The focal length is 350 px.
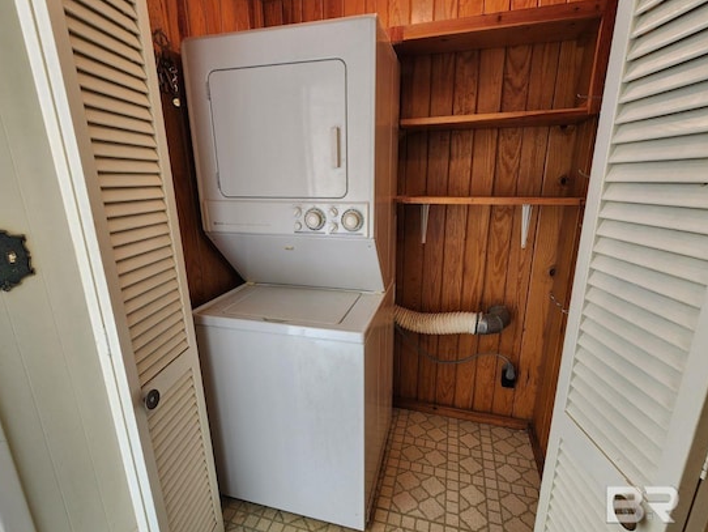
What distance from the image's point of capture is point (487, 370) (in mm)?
2298

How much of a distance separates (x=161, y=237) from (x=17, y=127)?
456 mm

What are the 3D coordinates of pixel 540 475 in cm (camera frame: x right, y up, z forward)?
(103, -116, 191)

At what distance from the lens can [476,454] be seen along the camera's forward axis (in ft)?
6.81

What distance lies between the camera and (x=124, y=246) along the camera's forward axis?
1.01 metres

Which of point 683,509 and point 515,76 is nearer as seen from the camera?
point 683,509

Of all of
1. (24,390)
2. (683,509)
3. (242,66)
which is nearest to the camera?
(683,509)

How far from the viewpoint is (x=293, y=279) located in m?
1.82

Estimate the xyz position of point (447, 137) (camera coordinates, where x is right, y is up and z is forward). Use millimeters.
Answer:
(534, 725, 2063)

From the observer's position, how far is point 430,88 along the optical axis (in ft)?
6.65

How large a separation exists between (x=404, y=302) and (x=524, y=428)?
3.73 feet

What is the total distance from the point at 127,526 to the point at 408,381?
172 centimetres

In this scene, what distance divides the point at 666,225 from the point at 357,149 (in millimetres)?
989

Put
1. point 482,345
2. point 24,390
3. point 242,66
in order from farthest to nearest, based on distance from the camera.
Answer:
1. point 482,345
2. point 242,66
3. point 24,390

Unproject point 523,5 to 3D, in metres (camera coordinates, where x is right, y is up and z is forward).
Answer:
(0.83, 1.27, 1.80)

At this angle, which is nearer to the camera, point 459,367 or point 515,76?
point 515,76

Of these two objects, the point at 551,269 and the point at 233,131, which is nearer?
the point at 233,131

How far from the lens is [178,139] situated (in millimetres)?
1565

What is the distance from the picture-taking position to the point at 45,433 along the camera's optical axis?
1095 mm

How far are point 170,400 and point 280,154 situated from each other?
100 cm

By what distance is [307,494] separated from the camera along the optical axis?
5.17ft

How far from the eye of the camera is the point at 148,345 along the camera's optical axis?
110 cm

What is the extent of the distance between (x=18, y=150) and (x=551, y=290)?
2391 millimetres
